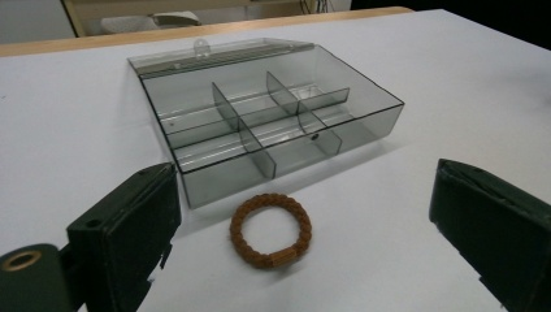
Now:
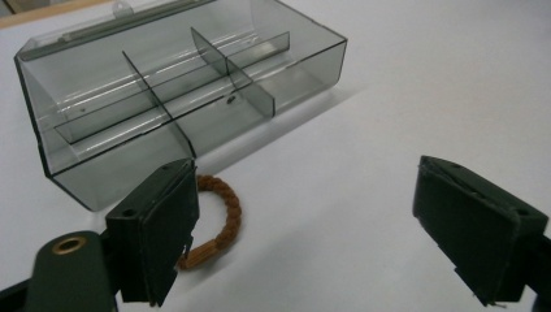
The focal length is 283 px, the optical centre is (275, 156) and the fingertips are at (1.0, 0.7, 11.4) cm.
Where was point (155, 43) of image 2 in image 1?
[235, 80]
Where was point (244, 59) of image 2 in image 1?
[312, 104]
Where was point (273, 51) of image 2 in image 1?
[334, 101]
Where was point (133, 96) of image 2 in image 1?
[221, 121]
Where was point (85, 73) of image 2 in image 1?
[179, 95]
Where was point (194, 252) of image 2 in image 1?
[275, 255]
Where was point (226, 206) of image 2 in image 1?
[299, 222]
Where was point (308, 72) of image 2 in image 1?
[365, 124]
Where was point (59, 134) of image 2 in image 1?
[168, 140]
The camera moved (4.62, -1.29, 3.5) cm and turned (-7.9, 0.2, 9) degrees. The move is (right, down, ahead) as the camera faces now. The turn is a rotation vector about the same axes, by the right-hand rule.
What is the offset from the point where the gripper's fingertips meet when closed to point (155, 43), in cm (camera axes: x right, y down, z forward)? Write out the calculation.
Match in image 1: (235, 80)
Lens distortion: small
Without the rotation = (235, 80) rotated by (7.9, -0.2, -9) degrees = (217, 44)
Parallax in x = 217 - 155 = 62 px
Pixels from centre = 217 - 275 = -58 px
Depth = (focal length * move right - pixels from centre * move ahead) / parallax = (283 * 4.62 - (-58) * 3.5) / 62 = (1307.46 - (-203)) / 62 = 1510.46 / 62 = 24.4 cm
Right of the camera ~ -10.5 cm
Down from the camera ~ -9.8 cm
Offset = (right, down, depth) - fingertips = (-10.5, -9.8, 24.4) - (1.0, 0.7, 11.4) = (-11.5, -10.5, 13.0) cm
Between the fingers? no
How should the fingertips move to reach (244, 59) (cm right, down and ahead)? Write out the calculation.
Match in image 1: (312, 104)
Lens distortion: small
Without the rotation = (312, 104) rotated by (7.9, -0.2, -9) degrees = (300, 57)
Parallax in x = 300 - 244 = 56 px
Pixels from centre = 300 - 275 = 25 px
Depth = (focal length * move right - pixels from centre * move ahead) / parallax = (283 * 4.62 - 25 * 3.5) / 56 = (1307.46 - 87.5) / 56 = 1219.96 / 56 = 21.8 cm
Right of the camera = (x - centre x) * depth / focal length = (244 - 275) * 21.8 / 283 = -2.4 cm
Down from the camera = (y - centre y) * depth / focal length = (59 - 156) * 21.8 / 283 = -7.5 cm
Offset = (right, down, depth) - fingertips = (-2.4, -7.5, 21.8) - (1.0, 0.7, 11.4) = (-3.4, -8.2, 10.4) cm
Between the fingers? no
